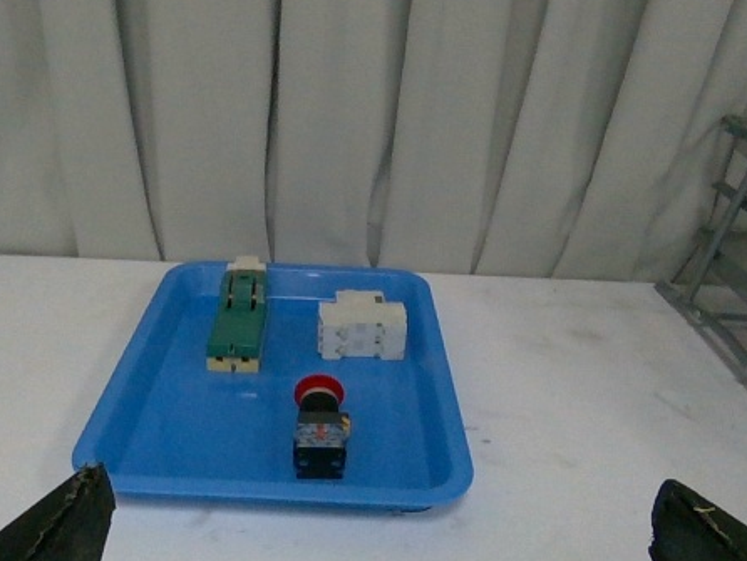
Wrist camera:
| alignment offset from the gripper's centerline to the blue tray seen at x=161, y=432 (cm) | 12 to the left, 25 down |
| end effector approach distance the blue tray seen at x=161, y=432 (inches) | 13 |
